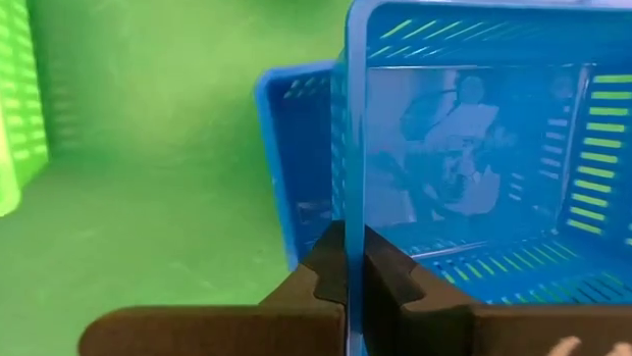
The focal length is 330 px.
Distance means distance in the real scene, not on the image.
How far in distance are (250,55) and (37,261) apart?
0.535ft

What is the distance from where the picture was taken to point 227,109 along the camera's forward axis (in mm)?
187

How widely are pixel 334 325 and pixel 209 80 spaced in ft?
0.57

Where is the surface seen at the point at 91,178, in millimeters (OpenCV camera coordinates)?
(-121, 0, 177)

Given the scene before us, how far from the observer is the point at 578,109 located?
7.89 inches

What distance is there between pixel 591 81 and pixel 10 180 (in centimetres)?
29.1

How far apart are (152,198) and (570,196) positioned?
259 mm

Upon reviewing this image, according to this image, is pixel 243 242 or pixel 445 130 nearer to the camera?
pixel 445 130

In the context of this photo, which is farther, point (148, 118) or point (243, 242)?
point (243, 242)

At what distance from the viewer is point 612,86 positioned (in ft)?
0.61

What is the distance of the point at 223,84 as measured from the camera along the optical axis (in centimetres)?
18.3

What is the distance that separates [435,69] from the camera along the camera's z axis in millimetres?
174

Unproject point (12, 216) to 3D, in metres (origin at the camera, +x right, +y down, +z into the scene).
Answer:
(-0.160, 0.020, 0.172)

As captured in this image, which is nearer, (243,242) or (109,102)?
(109,102)

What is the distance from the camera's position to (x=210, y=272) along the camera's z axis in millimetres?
204

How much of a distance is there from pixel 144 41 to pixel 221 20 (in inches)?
1.62

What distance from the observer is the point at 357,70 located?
75mm

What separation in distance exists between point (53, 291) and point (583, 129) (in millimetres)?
327

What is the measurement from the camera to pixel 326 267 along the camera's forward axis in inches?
2.79

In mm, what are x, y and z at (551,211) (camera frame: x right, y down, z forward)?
(156, 22, 215)

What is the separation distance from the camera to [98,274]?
7.39 inches
